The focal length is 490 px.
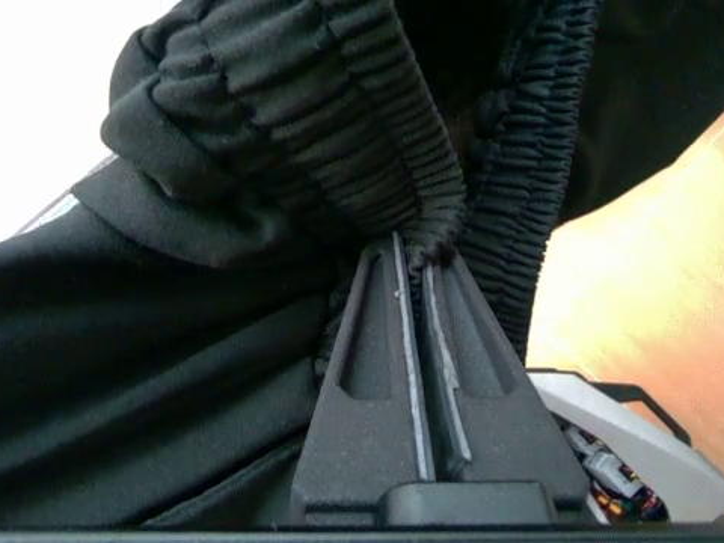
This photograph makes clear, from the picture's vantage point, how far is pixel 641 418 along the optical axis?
2.934ft

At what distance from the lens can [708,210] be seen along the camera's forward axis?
1.277 meters

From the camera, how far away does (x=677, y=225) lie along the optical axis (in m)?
1.275

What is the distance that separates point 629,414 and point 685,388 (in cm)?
40.0

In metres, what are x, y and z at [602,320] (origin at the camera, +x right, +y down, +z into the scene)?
(0.620, 0.126, 1.243)

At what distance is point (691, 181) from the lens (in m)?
1.302

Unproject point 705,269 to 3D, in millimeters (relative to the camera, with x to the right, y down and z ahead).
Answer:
(893, -6, 1241)

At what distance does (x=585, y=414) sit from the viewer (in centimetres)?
90.7

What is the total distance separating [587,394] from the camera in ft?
3.019

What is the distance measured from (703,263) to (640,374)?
346 mm

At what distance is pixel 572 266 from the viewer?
1.258 m

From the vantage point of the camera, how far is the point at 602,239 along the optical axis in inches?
50.08

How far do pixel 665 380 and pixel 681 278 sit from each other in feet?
0.889

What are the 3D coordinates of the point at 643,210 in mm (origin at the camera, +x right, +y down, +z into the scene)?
(754, -164, 1286)

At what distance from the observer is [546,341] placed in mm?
1229
